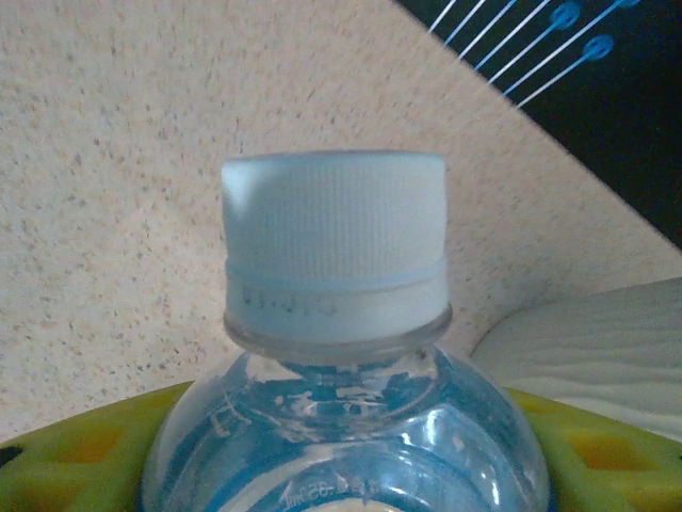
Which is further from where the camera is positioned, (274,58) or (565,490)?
(274,58)

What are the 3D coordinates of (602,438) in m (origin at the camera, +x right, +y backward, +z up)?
(0.044, -0.069, -0.031)

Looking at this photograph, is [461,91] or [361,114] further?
[461,91]

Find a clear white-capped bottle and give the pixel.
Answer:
(335, 426)

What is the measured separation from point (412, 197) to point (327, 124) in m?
0.275

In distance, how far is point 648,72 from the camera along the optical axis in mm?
317

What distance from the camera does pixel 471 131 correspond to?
37.0 centimetres

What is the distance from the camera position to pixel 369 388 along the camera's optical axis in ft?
0.212

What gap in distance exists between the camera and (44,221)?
0.791 ft

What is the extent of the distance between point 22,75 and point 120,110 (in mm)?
56

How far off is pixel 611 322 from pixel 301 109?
0.249 meters

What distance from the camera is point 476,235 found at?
0.349 metres

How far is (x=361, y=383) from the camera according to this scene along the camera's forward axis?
65 millimetres

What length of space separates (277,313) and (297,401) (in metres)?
0.014

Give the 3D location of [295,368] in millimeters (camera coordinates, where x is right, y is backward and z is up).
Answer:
(-7, -66, -18)

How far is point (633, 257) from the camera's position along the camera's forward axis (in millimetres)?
413

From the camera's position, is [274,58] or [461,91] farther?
[461,91]

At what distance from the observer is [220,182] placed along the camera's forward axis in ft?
0.925
